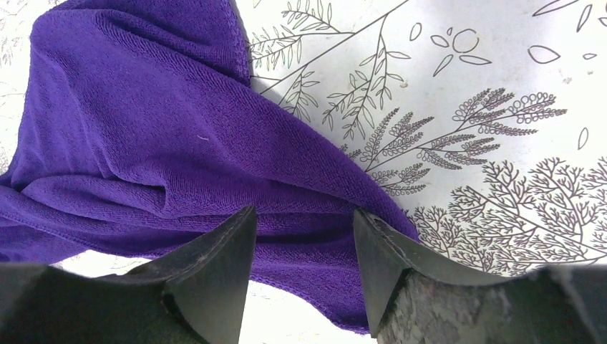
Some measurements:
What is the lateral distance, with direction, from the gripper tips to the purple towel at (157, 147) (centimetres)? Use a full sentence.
Laterally, the purple towel at (157, 147) lies away from the gripper tips by 9.1 centimetres to the left.
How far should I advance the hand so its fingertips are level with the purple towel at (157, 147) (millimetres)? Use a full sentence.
The along-axis distance from the fingertips to the purple towel at (157, 147) works out to 52 millimetres.
